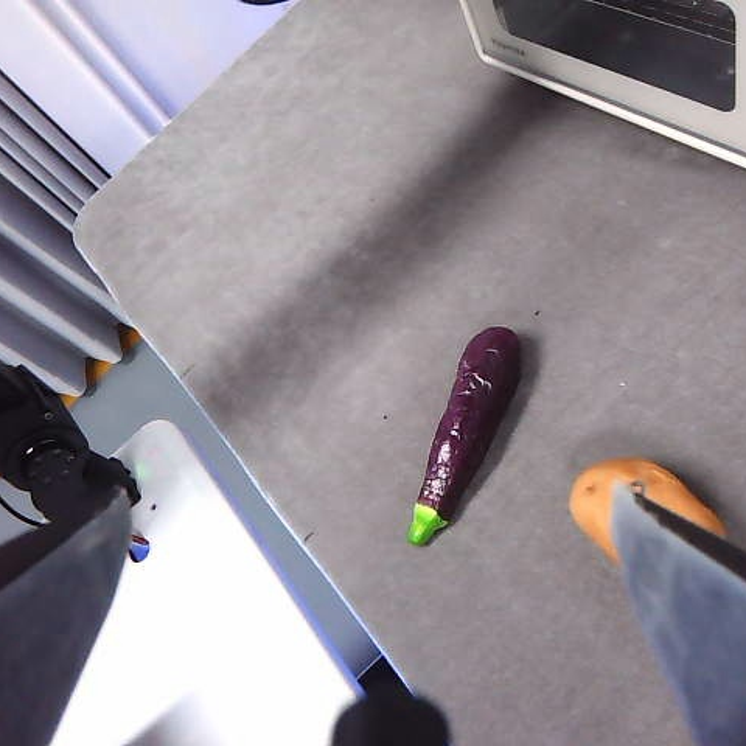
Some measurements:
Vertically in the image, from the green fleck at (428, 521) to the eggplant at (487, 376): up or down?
up
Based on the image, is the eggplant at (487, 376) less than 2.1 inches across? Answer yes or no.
yes
